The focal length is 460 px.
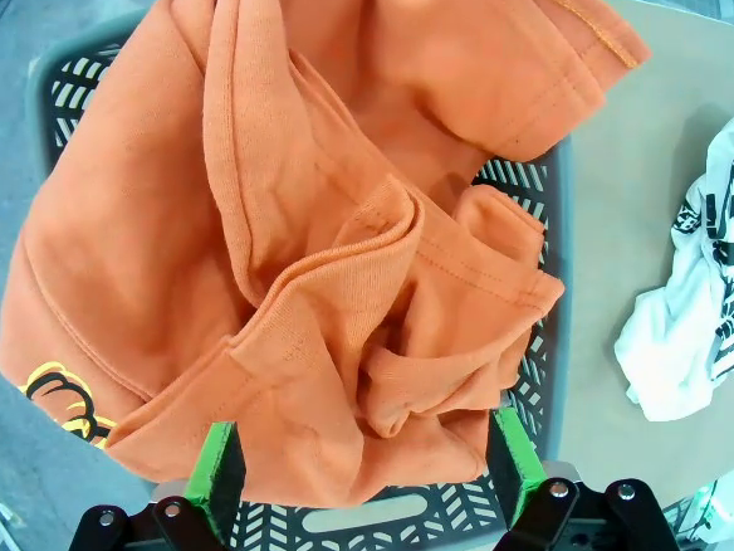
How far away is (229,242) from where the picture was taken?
0.137 meters

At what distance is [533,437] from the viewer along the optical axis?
0.778ft

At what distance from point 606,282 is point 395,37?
0.282 metres

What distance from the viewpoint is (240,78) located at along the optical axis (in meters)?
0.118

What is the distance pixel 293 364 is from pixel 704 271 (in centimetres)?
36.7

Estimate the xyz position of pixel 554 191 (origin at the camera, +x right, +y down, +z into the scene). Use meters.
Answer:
(0.083, -0.037, 0.188)

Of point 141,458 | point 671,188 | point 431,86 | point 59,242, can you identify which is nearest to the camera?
point 59,242

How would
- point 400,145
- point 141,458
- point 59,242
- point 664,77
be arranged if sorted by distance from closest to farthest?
point 59,242, point 141,458, point 400,145, point 664,77

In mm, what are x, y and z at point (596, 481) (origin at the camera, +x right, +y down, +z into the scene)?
(253, 225, 420)

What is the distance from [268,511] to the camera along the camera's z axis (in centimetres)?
27.8

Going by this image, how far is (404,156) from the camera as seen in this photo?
0.206m

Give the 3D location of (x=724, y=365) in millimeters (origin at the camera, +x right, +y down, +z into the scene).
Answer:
(365, 90, 355)

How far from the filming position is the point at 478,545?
0.242m

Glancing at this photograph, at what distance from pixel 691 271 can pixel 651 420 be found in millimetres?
153

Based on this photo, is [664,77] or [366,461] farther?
[664,77]

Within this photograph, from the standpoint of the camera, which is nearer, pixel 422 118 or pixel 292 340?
pixel 292 340

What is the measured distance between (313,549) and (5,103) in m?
1.399

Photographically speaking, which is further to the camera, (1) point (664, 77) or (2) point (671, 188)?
(2) point (671, 188)

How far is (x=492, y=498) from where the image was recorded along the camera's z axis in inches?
10.55

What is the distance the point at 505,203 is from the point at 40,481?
193.0 centimetres

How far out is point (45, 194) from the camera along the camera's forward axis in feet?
0.395

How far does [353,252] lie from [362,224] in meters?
0.012

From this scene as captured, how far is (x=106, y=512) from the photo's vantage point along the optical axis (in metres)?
0.084
